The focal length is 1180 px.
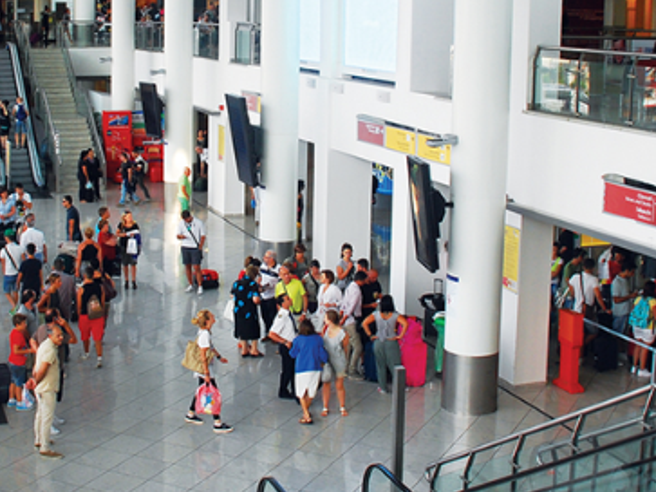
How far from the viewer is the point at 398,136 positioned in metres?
15.0

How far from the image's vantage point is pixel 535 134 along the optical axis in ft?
40.0

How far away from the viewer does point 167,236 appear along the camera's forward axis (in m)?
21.1

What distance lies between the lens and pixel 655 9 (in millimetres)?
21835

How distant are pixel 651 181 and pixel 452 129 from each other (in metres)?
2.28

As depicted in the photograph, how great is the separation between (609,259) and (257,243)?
742cm

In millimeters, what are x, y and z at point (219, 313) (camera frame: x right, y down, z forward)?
(-1459, 910, 15744)

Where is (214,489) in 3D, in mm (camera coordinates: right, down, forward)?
(-960, 2046, 9870)

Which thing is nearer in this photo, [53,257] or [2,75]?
[53,257]

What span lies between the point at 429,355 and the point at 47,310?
14.5ft

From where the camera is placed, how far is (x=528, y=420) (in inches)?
470

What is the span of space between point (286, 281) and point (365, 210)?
14.8 ft

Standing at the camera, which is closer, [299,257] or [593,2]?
[299,257]

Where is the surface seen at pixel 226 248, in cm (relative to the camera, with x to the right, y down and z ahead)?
(-175, 5, 2028)

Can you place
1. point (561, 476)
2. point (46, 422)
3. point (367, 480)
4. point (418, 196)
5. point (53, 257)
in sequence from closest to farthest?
point (561, 476)
point (367, 480)
point (46, 422)
point (418, 196)
point (53, 257)

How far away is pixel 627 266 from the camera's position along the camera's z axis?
15.5 metres

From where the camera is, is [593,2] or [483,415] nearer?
[483,415]

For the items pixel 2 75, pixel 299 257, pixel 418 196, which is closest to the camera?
pixel 418 196

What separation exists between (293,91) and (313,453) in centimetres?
832

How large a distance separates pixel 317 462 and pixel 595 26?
13.7 m

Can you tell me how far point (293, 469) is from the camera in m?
10.4

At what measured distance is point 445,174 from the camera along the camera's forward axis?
14.0 metres

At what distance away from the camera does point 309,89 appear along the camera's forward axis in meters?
18.5
